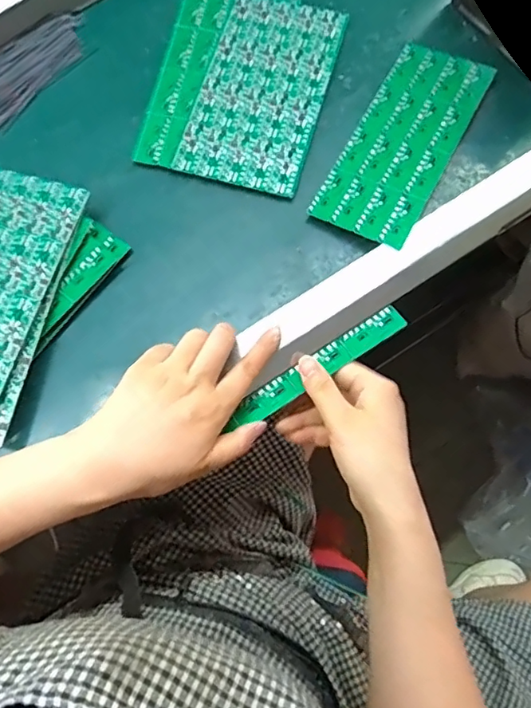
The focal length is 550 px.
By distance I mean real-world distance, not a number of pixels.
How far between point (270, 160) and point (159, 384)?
0.212 metres

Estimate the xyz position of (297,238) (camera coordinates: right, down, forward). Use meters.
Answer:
(0.026, -0.091, 0.433)

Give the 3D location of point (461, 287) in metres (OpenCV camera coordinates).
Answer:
(0.344, -0.117, 0.964)

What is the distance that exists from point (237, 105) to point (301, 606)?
43.2 centimetres

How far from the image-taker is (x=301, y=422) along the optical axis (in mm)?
406

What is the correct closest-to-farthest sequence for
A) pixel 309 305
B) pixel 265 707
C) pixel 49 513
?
pixel 265 707, pixel 49 513, pixel 309 305

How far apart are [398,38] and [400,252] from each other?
21.1cm

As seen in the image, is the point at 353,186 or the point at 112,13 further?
the point at 112,13

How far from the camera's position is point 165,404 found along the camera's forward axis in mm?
350

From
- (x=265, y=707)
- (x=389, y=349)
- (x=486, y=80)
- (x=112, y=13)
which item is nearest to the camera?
(x=265, y=707)

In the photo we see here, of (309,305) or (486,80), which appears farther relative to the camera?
(486,80)

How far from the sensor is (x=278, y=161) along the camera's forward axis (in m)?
0.446

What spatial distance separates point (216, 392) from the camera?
362 mm

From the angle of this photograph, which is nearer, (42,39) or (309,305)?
(309,305)

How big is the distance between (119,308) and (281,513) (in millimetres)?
257

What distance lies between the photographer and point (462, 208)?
0.427 m

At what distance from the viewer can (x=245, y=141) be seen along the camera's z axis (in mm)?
452

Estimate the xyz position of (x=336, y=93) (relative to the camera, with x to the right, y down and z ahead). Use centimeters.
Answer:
(6.1, -22.2, 46.7)

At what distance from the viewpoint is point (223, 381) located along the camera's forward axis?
368 mm

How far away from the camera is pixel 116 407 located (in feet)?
1.149

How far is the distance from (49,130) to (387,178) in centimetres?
29.0

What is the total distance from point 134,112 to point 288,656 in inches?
17.68

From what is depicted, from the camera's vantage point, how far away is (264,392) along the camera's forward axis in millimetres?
395
